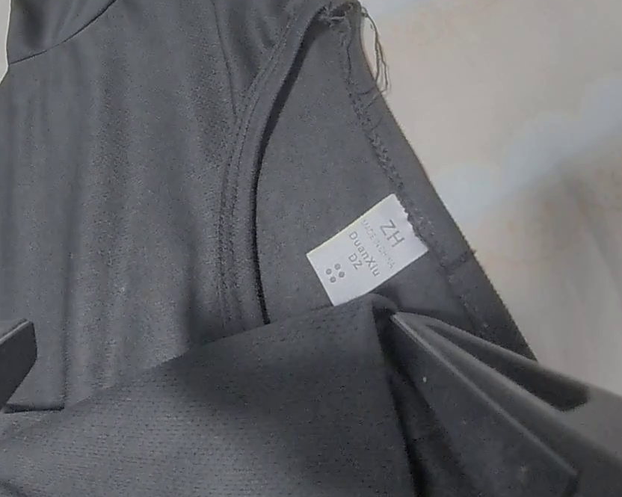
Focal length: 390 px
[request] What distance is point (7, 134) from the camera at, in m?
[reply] approximately 0.194 m
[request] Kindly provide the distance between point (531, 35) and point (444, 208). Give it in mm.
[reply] approximately 65 mm
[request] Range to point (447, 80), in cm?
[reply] approximately 11.9 cm
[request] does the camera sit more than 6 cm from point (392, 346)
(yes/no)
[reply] yes
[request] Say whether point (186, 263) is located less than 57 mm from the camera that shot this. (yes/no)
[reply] no
